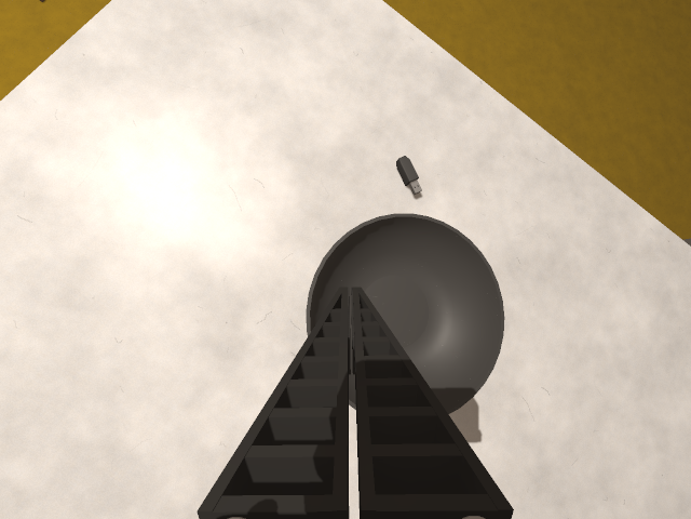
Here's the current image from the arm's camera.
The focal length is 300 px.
The point at <342, 148> — depth? Tell me briefly.
Answer:
Close to 0.293 m.
Does the plug at pixel <408, 174> lie beyond 0.2 m of the camera?
Answer:
yes
How much more remote from the camera is the point at <661, 120> than the point at <134, 279>? Tell me briefly.
Answer:
By about 1.255 m.
How far apart are the plug at pixel <408, 174> and the bowl at pixel <420, 298> in real space, point to point? Answer in a sentence.
Answer:
I get 0.120 m.
